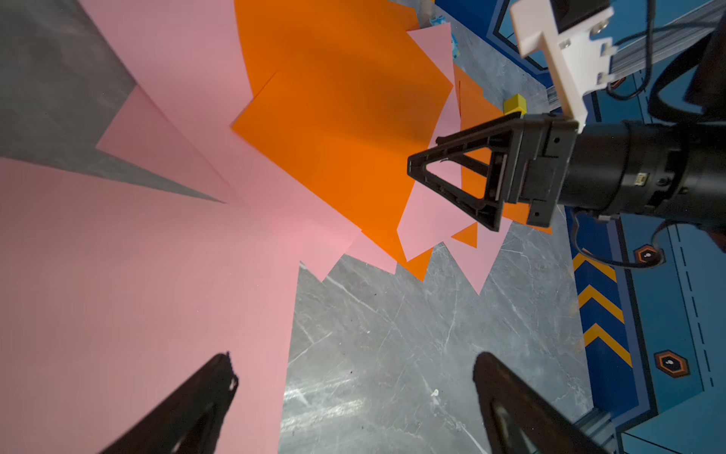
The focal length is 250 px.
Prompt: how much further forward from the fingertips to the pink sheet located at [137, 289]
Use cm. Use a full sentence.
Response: The gripper's remaining advance to be level with the pink sheet located at [137, 289] is 8.5 cm.

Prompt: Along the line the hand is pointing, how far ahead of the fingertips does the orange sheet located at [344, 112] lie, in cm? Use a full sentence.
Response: The forward distance from the fingertips along the tool axis to the orange sheet located at [344, 112] is 27.1 cm.

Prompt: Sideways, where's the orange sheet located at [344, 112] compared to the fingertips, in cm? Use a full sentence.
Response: The off-center distance of the orange sheet located at [344, 112] from the gripper centerline is 1.3 cm to the left.

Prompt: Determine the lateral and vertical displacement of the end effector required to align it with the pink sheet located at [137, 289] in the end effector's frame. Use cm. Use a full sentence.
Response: It's 16.1 cm to the left and 3.8 cm down in the gripper's frame.

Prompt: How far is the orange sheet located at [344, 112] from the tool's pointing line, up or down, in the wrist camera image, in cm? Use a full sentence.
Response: The gripper-frame vertical offset from the gripper line to the orange sheet located at [344, 112] comes out to 6.1 cm up.

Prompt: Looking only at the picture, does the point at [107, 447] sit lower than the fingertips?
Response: Yes.

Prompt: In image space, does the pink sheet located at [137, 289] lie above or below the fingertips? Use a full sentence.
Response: In the shot, the pink sheet located at [137, 289] is above the fingertips.

